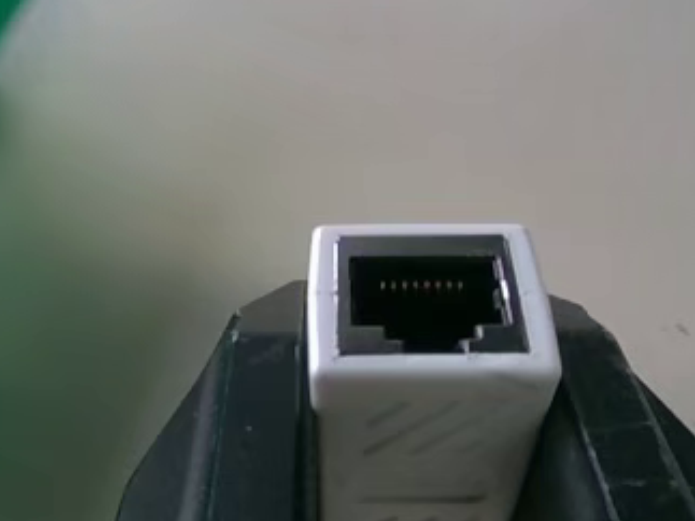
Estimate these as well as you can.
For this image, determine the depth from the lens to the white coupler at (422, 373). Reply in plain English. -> Roughly 0.069 meters from the viewpoint.
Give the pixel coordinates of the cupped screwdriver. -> The camera can't see the cupped screwdriver from here.
